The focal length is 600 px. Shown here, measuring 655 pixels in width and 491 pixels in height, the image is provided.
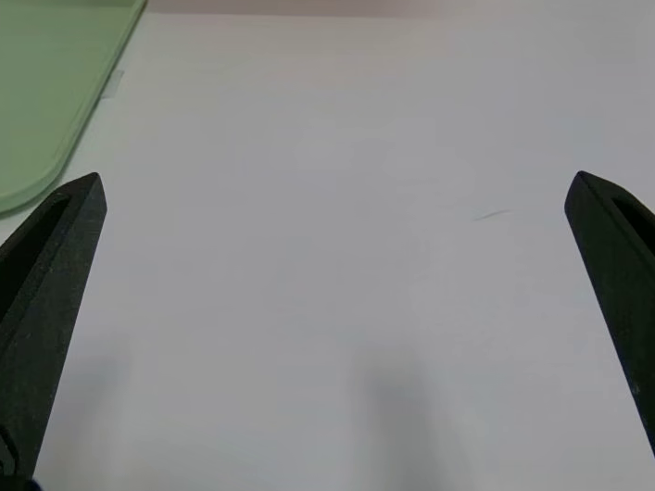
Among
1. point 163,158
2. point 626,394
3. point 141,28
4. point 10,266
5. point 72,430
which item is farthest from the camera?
point 141,28

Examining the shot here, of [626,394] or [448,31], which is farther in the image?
[448,31]

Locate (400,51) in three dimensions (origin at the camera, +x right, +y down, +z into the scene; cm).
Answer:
(4.6, -12.4, 38.2)

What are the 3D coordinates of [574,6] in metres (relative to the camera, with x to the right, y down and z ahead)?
(0.181, -0.176, 0.447)

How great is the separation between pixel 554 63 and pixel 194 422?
12.35 inches

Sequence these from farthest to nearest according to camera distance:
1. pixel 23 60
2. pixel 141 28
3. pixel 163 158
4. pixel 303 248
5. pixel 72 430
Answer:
1. pixel 141 28
2. pixel 23 60
3. pixel 163 158
4. pixel 303 248
5. pixel 72 430

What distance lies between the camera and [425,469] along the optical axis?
19.0cm

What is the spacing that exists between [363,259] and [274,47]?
190 millimetres

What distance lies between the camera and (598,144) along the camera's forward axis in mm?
320

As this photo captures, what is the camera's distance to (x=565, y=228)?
0.27m

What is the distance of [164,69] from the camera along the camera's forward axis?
13.86 inches

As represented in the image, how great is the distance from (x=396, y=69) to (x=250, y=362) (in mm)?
223

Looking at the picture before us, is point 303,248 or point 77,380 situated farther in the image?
point 303,248

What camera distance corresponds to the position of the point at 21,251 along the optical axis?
0.296ft

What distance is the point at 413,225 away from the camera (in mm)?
267

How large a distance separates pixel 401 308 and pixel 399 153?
0.328 feet

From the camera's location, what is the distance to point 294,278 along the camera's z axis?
241 millimetres

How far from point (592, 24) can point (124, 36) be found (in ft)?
1.04

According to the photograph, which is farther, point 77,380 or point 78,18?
point 78,18

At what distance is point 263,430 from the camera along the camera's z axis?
19.5 cm

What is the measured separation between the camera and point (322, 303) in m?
0.23

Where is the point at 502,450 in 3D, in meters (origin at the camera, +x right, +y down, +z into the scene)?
(0.055, 0.064, 0.196)

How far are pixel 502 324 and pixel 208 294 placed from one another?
11.2 cm
